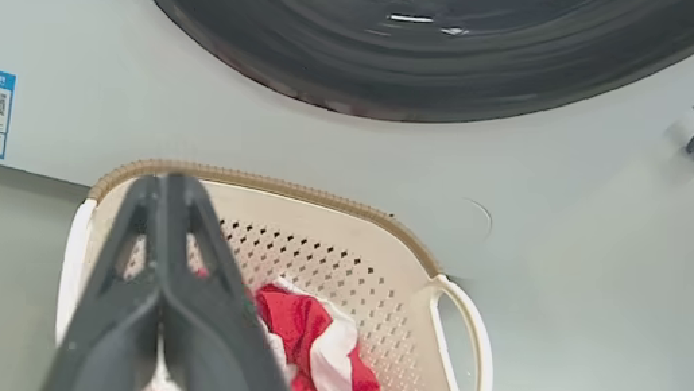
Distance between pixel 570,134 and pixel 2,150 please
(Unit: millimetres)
501
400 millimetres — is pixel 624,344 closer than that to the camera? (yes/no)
No
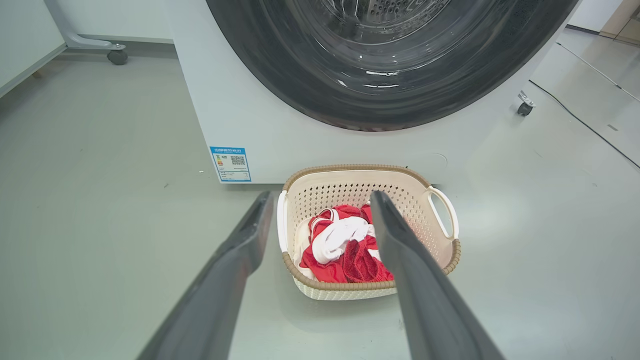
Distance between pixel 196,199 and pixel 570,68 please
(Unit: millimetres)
2375
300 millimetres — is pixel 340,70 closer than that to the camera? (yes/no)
No
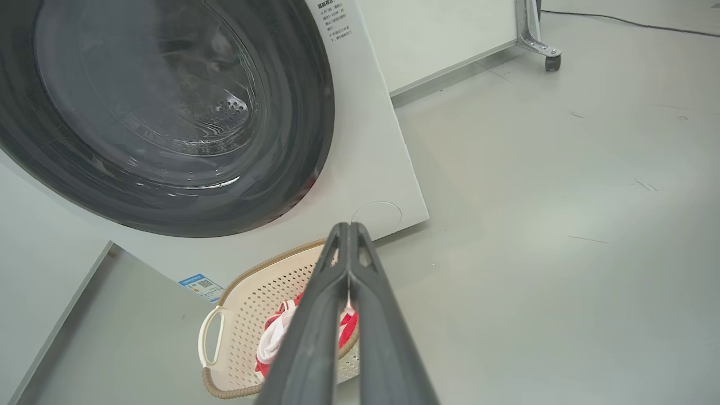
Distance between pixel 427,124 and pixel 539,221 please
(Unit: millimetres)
564
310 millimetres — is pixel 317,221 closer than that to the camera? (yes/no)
No
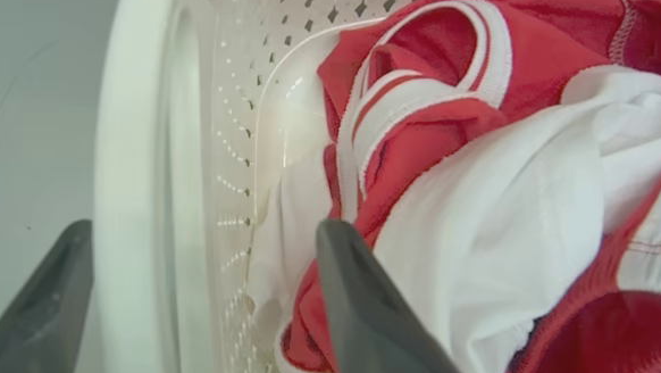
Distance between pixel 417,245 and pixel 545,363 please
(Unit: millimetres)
70
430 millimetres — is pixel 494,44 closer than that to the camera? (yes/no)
Yes
